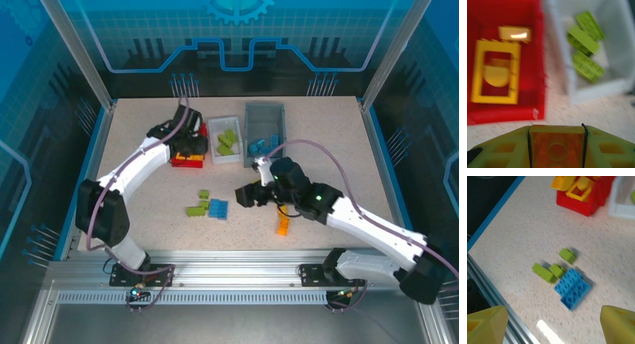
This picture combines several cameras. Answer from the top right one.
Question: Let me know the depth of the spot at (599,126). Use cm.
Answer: 26 cm from the camera.

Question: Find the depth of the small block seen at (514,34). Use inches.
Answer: It's about 9 in away.

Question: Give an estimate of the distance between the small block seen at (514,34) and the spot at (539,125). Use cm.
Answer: roughly 18 cm

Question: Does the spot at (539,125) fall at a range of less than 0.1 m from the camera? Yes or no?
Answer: Yes

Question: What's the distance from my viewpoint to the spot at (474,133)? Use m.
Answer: Maybe 0.23 m.

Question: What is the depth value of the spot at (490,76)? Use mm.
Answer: It's about 197 mm away.

